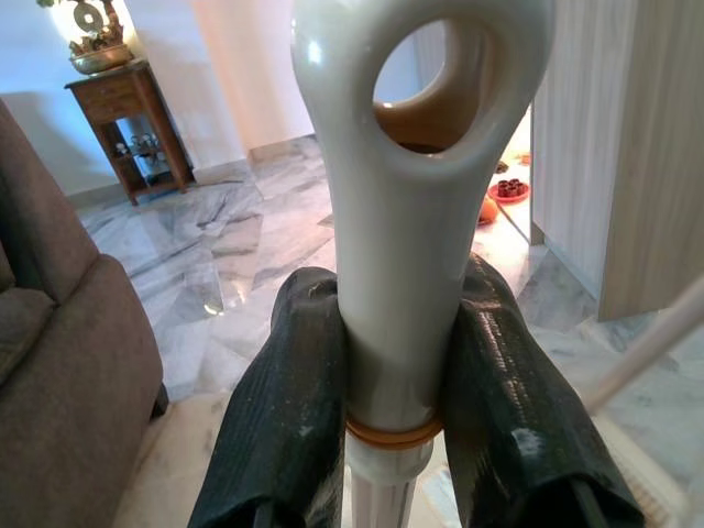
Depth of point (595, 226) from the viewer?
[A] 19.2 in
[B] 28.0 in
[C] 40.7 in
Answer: [C] 40.7 in
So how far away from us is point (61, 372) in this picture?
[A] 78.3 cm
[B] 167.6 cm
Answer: [A] 78.3 cm
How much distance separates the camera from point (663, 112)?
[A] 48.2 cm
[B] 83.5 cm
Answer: [B] 83.5 cm
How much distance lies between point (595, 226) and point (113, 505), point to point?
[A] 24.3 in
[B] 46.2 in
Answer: [B] 46.2 in
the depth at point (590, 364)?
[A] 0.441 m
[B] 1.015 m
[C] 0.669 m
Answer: [B] 1.015 m
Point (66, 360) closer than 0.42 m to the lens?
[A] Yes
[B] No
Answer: [B] No
